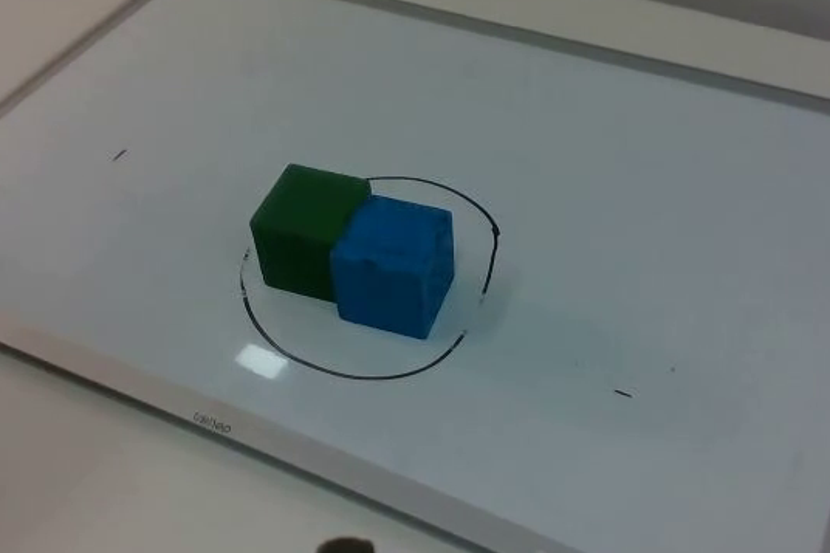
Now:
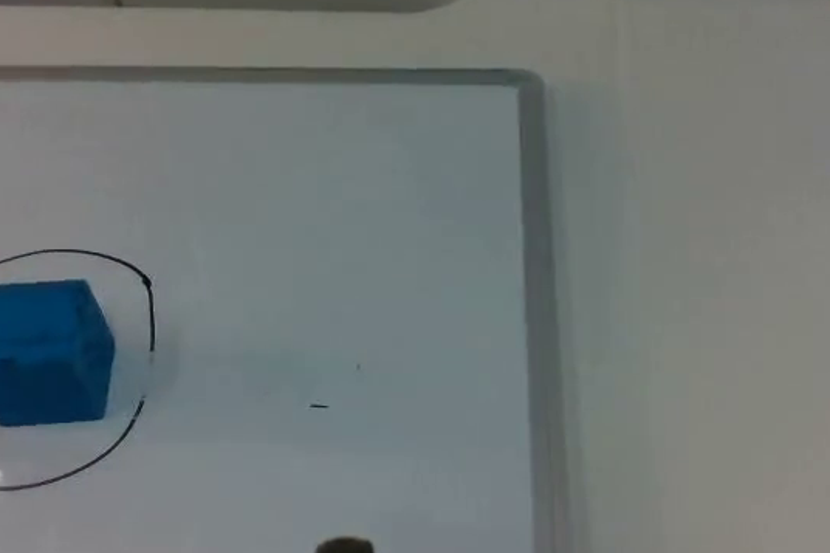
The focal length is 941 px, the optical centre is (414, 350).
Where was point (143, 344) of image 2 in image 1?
[477, 285]
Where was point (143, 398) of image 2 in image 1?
[463, 333]
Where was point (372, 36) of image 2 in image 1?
[782, 53]
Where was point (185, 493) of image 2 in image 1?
[477, 429]
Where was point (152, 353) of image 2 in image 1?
[483, 296]
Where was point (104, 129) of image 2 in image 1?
[498, 82]
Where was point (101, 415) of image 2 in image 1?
[424, 337]
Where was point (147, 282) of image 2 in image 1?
[496, 231]
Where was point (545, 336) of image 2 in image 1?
out of view
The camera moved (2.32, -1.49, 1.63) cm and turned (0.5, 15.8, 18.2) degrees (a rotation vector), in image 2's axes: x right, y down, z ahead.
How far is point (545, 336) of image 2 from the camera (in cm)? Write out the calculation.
Match in image 1: out of view, so can't triangulate
Depth by eye ≈ 48.9 cm
